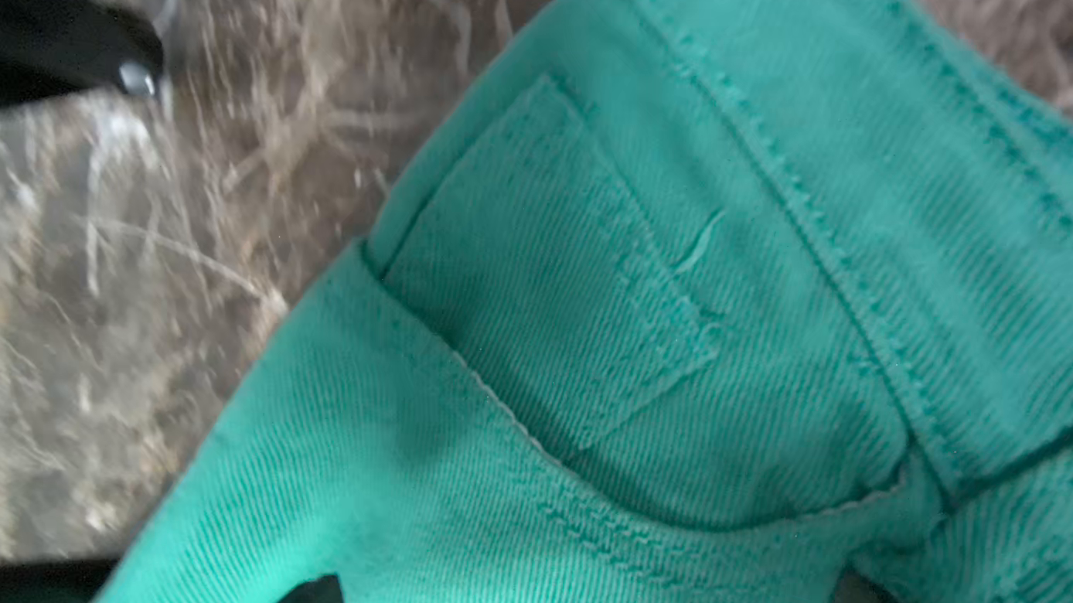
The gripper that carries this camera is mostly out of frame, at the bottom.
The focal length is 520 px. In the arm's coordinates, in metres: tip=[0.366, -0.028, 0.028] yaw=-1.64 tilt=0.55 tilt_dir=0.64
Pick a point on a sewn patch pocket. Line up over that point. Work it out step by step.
Sewn patch pocket: at (528, 267)
Spot straight below the gripper: (599, 573)
Offset right in the image ≈ -0.016 m
Offset up in the image ≈ 0.057 m
Image right, in the arm's axes = (cos(yaw), sin(yaw)) = (cos(-1.64), sin(-1.64)) = (-0.069, -0.998)
Image up, in the arm's axes = (-sin(yaw), cos(yaw)) = (0.998, -0.069)
Move = offset right · image right + offset up · image up = -0.016 · (-0.069, -0.998) + 0.057 · (0.998, -0.069) = (0.058, 0.012) m
Target = tip + move = (0.366, -0.028) + (0.058, 0.012) = (0.424, -0.016) m
Distance to move = √(0.058² + 0.012²) = 0.059 m
Lined up before moving (within 0.02 m)? 0.059 ≥ 0.02, so no
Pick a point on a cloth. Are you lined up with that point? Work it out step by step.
Cloth: at (760, 313)
Spot straight below the gripper: (599, 573)
Offset right in the image ≈ 0.030 m
Offset up in the image ≈ 0.049 m
Image right, in the arm's axes = (cos(yaw), sin(yaw)) = (cos(-1.64), sin(-1.64)) = (-0.069, -0.998)
Image up, in the arm's axes = (-sin(yaw), cos(yaw)) = (0.998, -0.069)
Move = offset right · image right + offset up · image up = 0.030 · (-0.069, -0.998) + 0.049 · (0.998, -0.069) = (0.047, -0.033) m
Target = tip + move = (0.366, -0.028) + (0.047, -0.033) = (0.413, -0.061) m
Distance to move = √(0.047² + (-0.033)²) = 0.057 m
Lined up (within 0.02 m)? 0.057 ≥ 0.02, so no
